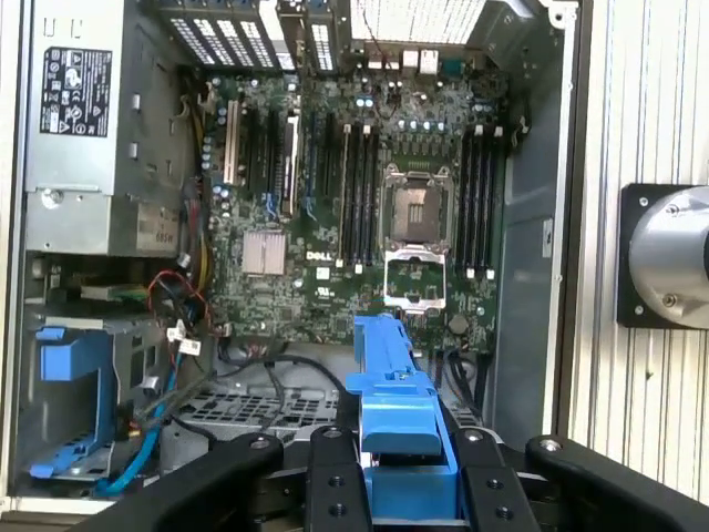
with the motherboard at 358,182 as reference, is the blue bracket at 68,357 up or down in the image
Down
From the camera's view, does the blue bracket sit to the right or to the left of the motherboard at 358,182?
Left
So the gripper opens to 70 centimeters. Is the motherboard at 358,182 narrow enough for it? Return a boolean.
True
